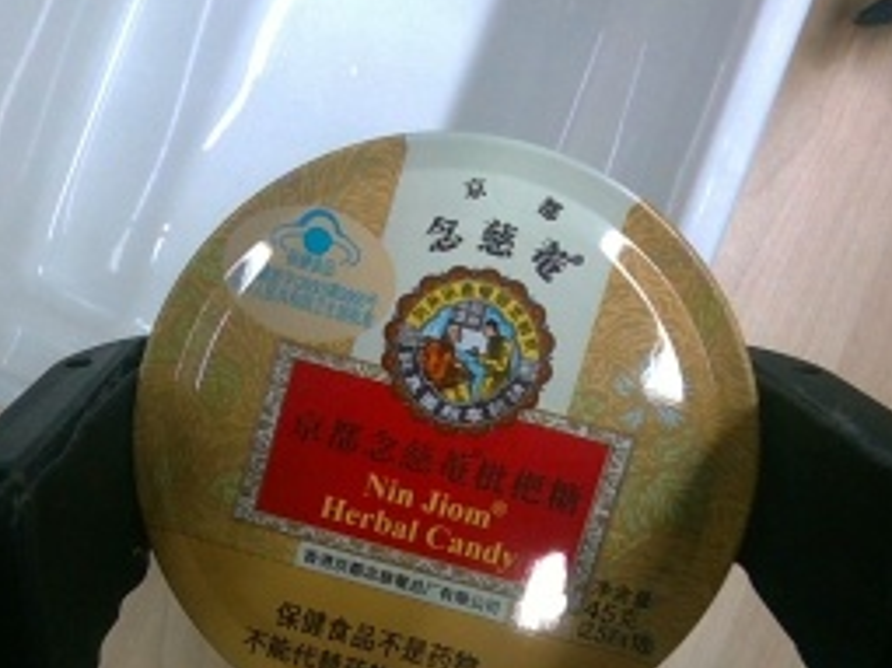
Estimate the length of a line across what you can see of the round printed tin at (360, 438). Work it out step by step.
True span ≈ 6.9 cm
Edge pixels: (138, 438), (753, 438)
Span in pixels = 753 - 138 = 615 px
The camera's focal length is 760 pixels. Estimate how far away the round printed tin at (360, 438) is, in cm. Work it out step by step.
Distance = focal length · true span / span in pixels = 760 · 6.9 / 615 = 8.5 cm
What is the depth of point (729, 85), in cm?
11.9
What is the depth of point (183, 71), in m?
0.250
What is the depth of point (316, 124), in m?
0.249
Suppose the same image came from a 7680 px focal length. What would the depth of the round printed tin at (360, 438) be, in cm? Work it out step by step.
Distance = focal length · true span / span in pixels = 7680 · 6.9 / 615 = 86.2 cm
